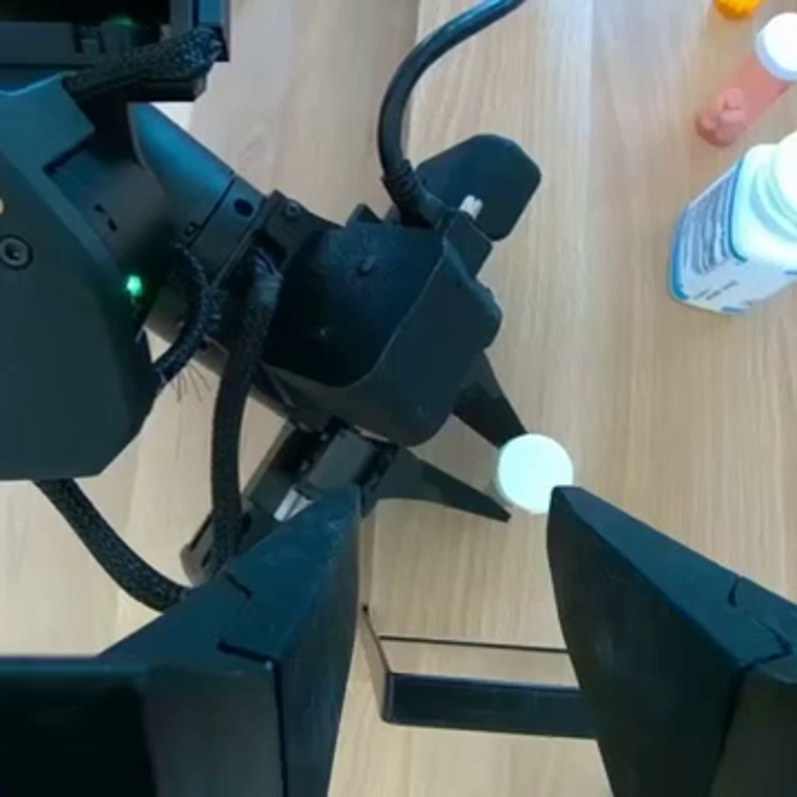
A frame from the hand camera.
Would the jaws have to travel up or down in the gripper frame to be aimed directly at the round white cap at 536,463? Down
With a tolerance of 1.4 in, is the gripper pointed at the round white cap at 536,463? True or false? False
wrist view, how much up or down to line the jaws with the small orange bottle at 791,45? Up by 3.7 in
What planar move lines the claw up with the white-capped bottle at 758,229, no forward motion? Right by 5.3 in; up by 1.0 in
